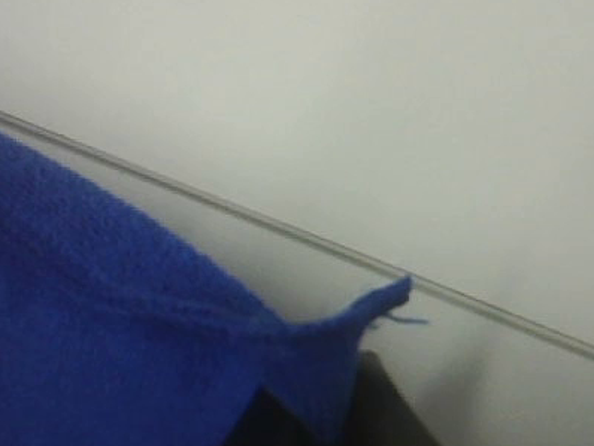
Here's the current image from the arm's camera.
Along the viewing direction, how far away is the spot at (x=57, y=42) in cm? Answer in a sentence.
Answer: In this image, the depth of the spot at (x=57, y=42) is roughly 24.0 centimeters.
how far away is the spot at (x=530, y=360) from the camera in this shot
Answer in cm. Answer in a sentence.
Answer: Measured from the camera, the spot at (x=530, y=360) is 17.5 centimeters away.
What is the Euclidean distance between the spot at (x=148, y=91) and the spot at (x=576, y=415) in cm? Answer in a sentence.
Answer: The real-world distance between the spot at (x=148, y=91) and the spot at (x=576, y=415) is approximately 14.9 centimeters.
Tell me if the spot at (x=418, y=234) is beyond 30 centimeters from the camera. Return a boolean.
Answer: False
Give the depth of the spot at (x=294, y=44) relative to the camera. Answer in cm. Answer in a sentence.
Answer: The distance between the lens and the spot at (x=294, y=44) is 23.0 centimeters.
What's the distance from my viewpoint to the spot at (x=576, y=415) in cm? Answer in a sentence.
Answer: The spot at (x=576, y=415) appears at a camera distance of 16.8 centimeters.
